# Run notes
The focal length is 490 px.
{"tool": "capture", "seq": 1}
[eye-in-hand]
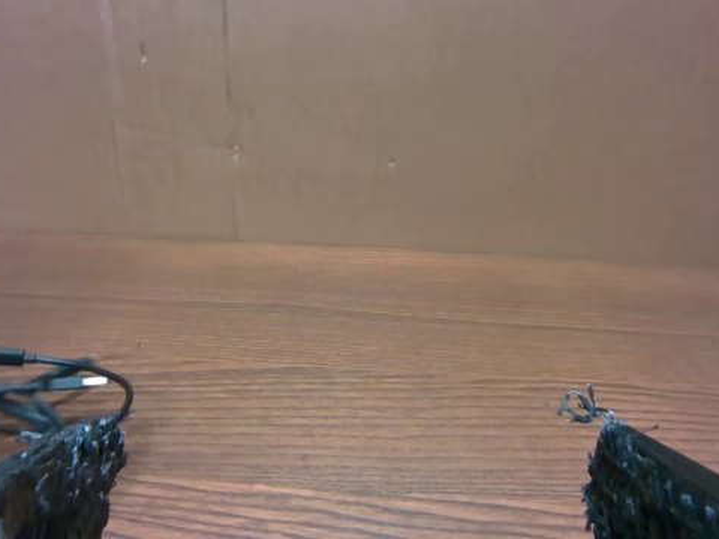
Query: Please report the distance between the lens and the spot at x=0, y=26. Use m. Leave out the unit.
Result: 0.546
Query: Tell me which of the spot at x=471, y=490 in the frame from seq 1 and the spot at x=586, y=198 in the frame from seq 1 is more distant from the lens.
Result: spot at x=586, y=198 in the frame from seq 1
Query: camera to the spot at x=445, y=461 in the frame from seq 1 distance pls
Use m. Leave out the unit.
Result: 0.323
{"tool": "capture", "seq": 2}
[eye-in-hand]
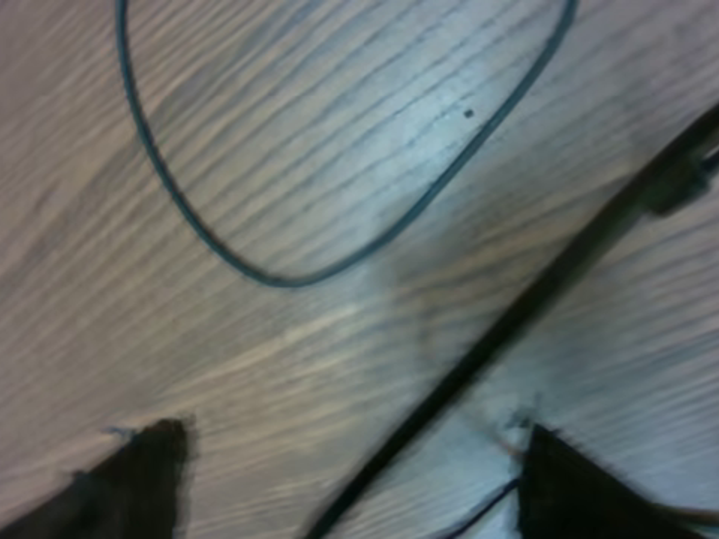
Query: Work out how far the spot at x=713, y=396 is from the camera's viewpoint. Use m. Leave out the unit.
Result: 0.184
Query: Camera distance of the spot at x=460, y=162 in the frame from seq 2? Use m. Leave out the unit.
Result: 0.186
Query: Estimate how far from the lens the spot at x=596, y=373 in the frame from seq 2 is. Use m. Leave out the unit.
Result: 0.193
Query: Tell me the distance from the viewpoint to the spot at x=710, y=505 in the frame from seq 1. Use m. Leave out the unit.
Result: 0.066
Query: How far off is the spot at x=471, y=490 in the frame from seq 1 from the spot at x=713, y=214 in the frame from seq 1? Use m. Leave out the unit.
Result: 0.522
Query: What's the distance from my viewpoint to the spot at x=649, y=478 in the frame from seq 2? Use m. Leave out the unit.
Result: 0.196
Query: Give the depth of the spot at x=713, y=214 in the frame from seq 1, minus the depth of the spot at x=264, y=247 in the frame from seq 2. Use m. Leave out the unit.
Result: 0.386
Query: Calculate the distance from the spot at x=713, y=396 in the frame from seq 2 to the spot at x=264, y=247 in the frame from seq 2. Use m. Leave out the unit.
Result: 0.190
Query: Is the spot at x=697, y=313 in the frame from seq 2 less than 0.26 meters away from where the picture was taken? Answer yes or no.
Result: yes
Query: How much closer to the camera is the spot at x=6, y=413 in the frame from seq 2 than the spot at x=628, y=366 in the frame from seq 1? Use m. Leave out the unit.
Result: 0.146
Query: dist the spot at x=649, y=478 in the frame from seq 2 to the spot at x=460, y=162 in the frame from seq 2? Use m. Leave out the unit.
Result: 0.149
